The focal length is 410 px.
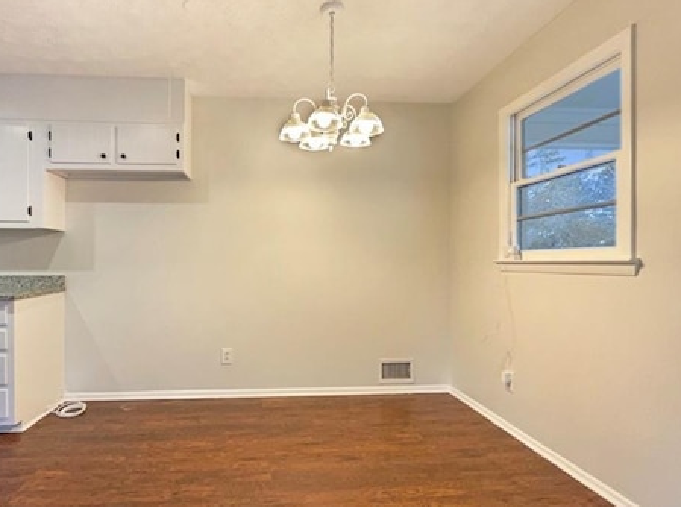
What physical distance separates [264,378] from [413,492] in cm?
164

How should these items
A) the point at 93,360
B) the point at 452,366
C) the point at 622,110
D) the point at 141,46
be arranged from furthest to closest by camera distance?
1. the point at 452,366
2. the point at 93,360
3. the point at 141,46
4. the point at 622,110

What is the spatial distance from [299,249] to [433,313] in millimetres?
1269

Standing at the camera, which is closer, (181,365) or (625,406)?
(625,406)

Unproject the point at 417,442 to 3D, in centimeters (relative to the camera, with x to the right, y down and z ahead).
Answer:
(45, 117, 258)

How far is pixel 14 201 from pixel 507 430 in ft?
12.2

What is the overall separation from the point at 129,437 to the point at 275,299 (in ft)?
4.75

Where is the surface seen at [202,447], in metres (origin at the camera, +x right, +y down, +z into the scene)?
(-0.84, 1.17, 2.34)

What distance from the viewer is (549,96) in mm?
2544

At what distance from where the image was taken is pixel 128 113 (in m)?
2.79

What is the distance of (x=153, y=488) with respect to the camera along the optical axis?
1887 millimetres

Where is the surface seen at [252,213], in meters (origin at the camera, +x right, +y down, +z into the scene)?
(-0.75, -0.33, 3.29)

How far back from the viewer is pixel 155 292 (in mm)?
3138

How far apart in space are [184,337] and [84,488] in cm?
142

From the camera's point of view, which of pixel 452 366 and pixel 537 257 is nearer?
pixel 537 257

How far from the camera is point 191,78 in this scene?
2.87 meters

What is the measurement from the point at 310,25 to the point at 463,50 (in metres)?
1.04

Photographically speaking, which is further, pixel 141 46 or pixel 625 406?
pixel 141 46

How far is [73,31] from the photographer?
2.16 meters

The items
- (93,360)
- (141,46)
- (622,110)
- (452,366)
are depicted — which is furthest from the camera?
(452,366)

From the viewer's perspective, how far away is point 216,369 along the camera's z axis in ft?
10.6

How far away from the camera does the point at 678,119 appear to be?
1.78 meters

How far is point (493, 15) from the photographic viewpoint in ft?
7.73
